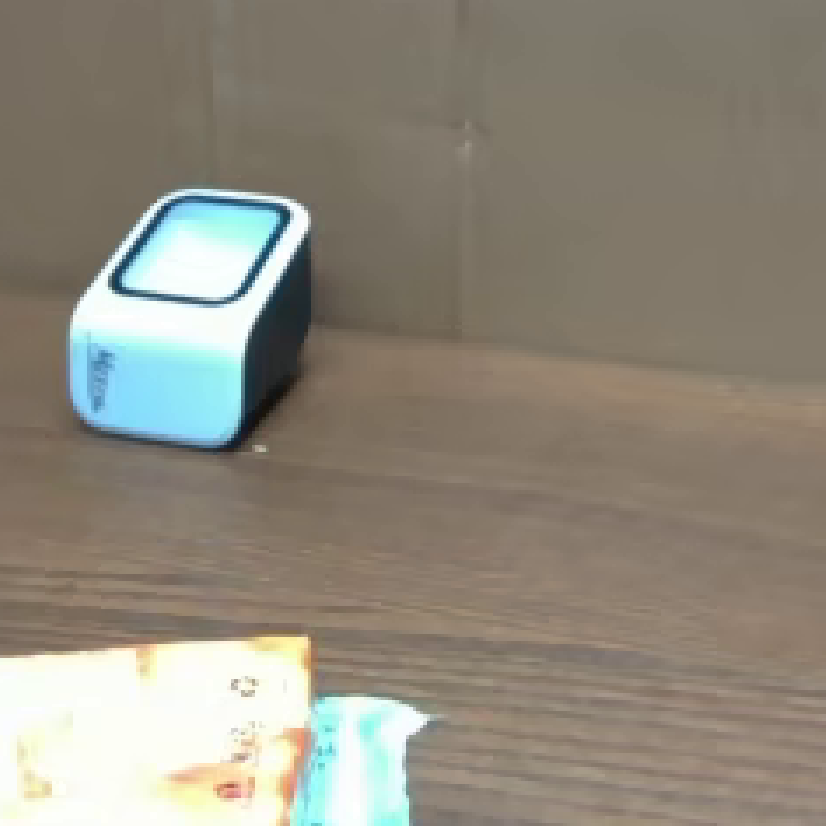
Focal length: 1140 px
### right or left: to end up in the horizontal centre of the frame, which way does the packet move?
right

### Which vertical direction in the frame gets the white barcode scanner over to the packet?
down

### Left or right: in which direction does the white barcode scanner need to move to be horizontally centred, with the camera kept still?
right

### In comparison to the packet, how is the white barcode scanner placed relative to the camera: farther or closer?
farther

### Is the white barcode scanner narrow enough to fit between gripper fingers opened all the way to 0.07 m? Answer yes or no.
no

